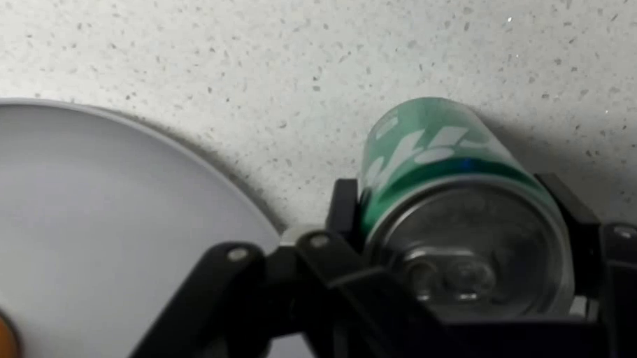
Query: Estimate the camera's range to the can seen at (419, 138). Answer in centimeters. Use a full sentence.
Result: Seen from the camera, the can seen at (419, 138) lies at a depth of 16.2 cm.
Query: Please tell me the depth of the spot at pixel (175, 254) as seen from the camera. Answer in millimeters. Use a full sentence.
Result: The spot at pixel (175, 254) lies at roughly 258 mm from the camera.
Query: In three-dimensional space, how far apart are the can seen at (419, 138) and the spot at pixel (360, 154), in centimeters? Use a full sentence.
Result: The 3D distance between the can seen at (419, 138) and the spot at pixel (360, 154) comes to 7.4 cm.
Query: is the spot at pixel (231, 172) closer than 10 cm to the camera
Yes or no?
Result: No
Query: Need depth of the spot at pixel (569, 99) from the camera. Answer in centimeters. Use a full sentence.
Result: The distance between the lens and the spot at pixel (569, 99) is 21.6 cm.
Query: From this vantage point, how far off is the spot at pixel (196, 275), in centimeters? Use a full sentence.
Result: From the lens, the spot at pixel (196, 275) is about 11.2 cm away.
